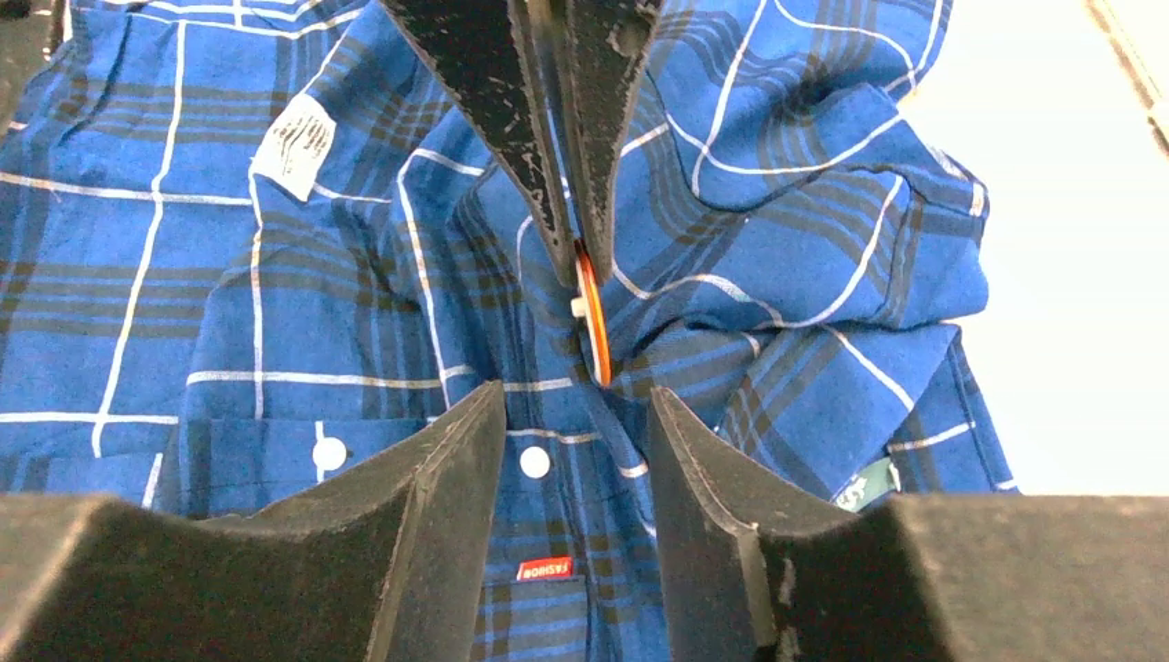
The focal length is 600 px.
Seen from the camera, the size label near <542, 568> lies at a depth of 23.2 centimetres.
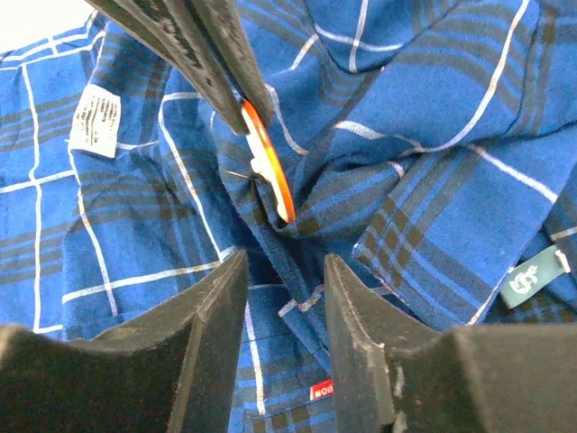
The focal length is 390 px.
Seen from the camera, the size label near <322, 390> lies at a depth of 19.0 centimetres.
